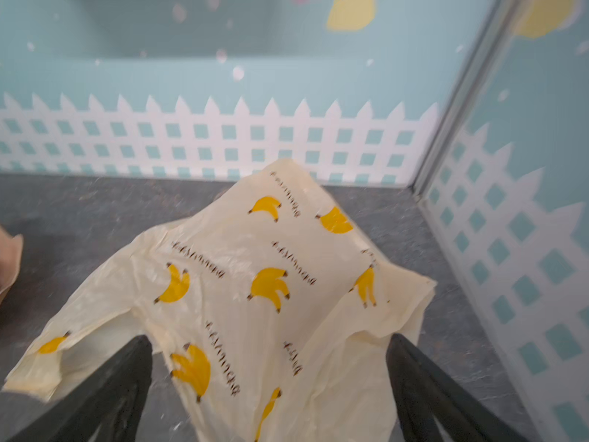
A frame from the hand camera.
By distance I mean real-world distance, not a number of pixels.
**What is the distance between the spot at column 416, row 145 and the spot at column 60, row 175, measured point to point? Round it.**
78 cm

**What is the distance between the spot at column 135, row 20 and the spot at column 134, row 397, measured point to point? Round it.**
51 cm

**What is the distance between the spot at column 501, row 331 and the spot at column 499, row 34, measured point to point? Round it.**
41 cm

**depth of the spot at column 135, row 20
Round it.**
37 cm

